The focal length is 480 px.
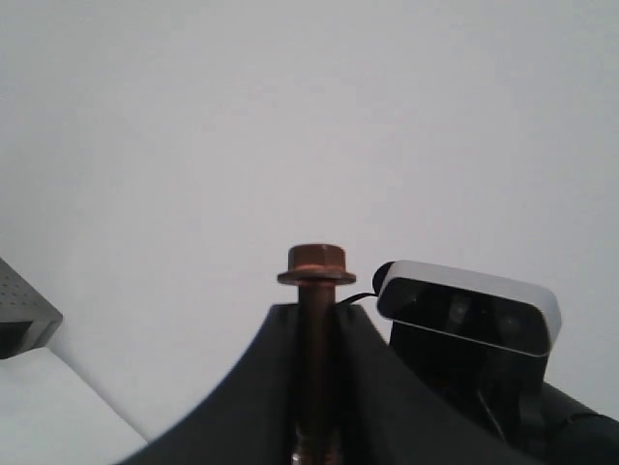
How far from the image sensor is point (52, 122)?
817mm

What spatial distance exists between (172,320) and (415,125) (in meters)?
0.47

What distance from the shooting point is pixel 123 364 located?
2.432 ft

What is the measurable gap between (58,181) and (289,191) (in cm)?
39.9

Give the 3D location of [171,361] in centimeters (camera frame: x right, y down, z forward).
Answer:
(-20.9, 22.6, 72.6)

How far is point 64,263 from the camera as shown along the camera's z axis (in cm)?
78.5

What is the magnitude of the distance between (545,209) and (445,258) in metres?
0.14

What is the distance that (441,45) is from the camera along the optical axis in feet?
2.26

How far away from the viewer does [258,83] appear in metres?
0.74

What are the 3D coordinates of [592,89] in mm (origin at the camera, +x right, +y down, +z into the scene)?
(374, -162, 639)

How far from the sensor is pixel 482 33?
26.71 inches

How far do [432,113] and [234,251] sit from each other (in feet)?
1.16

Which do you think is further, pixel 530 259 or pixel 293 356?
pixel 530 259

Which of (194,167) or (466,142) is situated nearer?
(466,142)

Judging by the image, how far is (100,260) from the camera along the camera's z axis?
2.531ft

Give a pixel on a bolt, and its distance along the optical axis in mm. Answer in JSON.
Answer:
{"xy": [314, 266], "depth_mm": 112}

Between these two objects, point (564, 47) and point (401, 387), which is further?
point (564, 47)

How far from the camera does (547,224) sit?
0.63 metres
